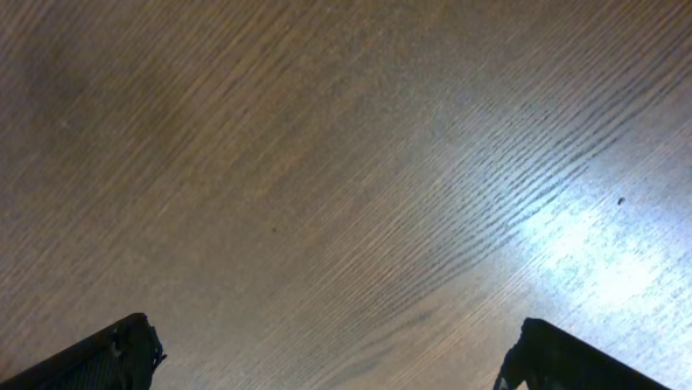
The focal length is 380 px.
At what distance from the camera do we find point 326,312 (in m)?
0.240

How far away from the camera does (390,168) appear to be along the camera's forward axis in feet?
0.726

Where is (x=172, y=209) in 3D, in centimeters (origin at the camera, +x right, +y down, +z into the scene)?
(-10.0, 0.8, 21.5)

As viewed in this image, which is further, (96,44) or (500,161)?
(500,161)

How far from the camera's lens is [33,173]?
0.202m

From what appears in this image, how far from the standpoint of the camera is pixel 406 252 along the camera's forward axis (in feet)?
0.773

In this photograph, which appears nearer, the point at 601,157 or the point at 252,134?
the point at 252,134

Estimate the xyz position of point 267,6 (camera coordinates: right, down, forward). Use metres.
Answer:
(-0.040, -0.097, 0.194)

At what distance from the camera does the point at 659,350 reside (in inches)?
10.77

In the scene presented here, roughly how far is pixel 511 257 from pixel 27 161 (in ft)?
0.949

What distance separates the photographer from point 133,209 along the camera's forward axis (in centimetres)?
21.3

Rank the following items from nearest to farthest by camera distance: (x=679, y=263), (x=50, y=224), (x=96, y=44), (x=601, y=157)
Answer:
1. (x=96, y=44)
2. (x=50, y=224)
3. (x=601, y=157)
4. (x=679, y=263)

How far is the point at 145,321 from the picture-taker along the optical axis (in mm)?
90

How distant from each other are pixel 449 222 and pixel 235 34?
0.162 meters

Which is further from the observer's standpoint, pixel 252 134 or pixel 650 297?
pixel 650 297

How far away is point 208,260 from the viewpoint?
22.5 cm

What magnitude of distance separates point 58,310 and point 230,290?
10.5 cm

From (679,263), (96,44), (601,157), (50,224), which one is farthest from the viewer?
(679,263)

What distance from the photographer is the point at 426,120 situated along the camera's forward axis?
216 mm

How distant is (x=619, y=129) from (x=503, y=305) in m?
0.129

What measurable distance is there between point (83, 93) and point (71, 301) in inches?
4.90

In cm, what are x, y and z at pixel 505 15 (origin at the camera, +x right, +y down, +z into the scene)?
(8.7, -9.7, 20.7)

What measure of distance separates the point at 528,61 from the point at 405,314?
0.168m
